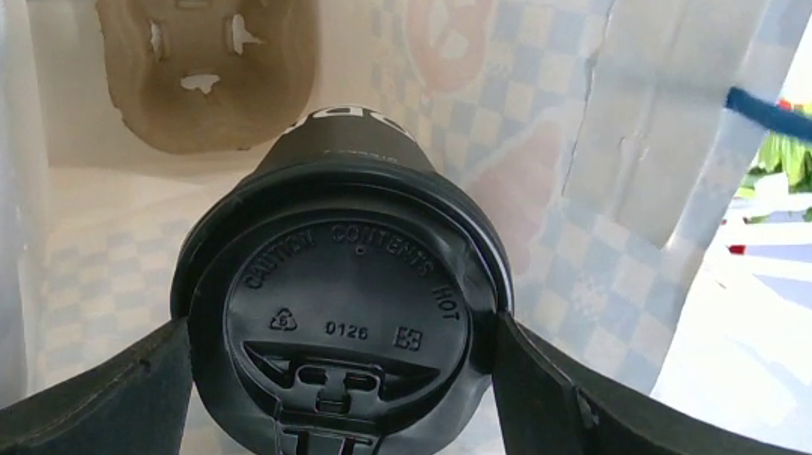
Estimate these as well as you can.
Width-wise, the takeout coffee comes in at 8.6 centimeters.
